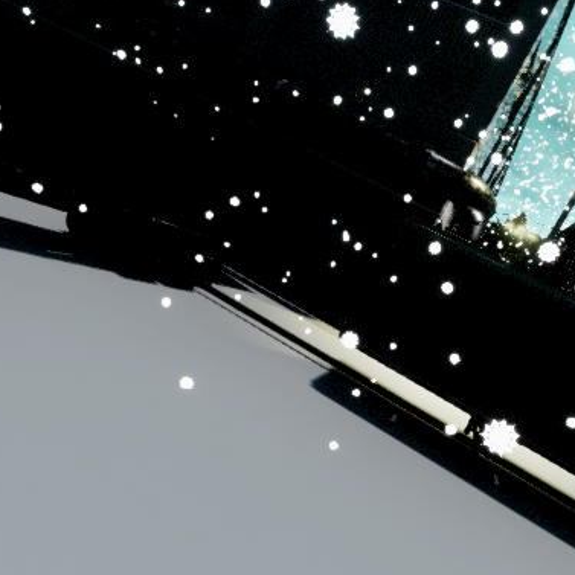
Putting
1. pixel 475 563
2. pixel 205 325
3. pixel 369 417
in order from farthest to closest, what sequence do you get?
pixel 205 325
pixel 369 417
pixel 475 563

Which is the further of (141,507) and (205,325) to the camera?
(205,325)

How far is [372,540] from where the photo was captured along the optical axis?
18.0 feet

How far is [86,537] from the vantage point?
12.2 feet

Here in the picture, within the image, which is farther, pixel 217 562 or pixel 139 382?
pixel 139 382

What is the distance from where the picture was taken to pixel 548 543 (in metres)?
7.93

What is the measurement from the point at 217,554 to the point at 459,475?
662 centimetres

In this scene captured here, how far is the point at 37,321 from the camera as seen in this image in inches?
279

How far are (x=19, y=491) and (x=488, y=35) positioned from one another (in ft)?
56.9

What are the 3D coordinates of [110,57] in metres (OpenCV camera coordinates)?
(-6.72, -8.69, 20.34)

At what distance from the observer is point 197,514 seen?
179 inches

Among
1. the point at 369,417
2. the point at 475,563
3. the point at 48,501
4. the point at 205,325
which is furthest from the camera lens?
the point at 205,325

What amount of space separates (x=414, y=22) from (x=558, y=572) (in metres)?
16.1

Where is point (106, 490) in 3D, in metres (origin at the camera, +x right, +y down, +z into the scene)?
(-1.62, 1.84, 4.33)

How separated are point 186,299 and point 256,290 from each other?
15.1 feet

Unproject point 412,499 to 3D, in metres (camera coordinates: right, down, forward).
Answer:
(1.93, 3.28, 7.09)

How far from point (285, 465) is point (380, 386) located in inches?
242

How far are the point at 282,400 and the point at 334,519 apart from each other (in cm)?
318

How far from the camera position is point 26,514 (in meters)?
3.70

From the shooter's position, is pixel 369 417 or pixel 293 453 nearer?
pixel 293 453

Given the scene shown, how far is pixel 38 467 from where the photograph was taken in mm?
4249

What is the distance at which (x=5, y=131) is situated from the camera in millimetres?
8730

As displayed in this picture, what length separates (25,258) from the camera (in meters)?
9.37
